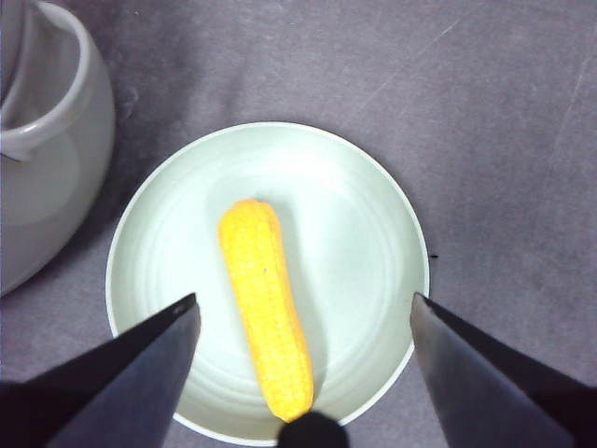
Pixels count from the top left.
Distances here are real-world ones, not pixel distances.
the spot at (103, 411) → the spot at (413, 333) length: 9 cm
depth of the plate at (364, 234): 29 cm
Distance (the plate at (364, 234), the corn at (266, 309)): 9 cm
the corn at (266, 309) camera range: 25 cm
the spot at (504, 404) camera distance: 8 cm
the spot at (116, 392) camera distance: 8 cm
